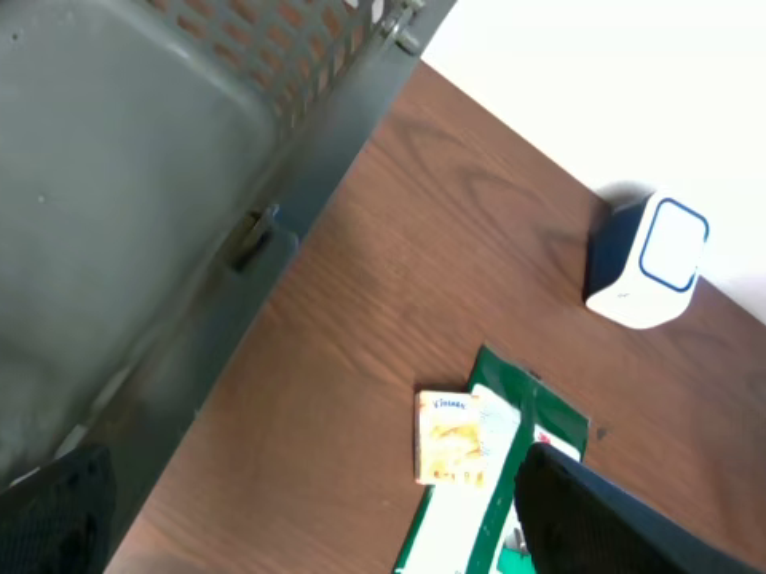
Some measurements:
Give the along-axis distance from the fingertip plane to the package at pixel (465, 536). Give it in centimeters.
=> approx. 22.0 centimeters
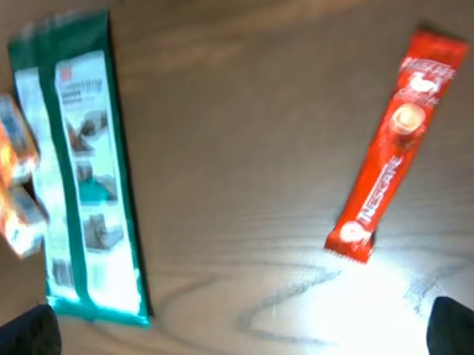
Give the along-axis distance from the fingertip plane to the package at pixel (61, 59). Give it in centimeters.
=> approx. 31.9 centimeters
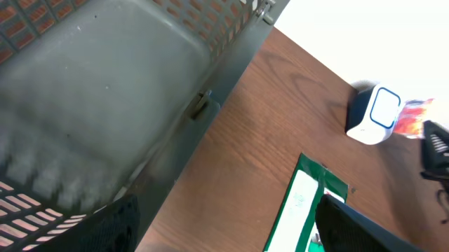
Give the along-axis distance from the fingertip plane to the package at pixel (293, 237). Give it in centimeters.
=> approx. 21.8 centimeters
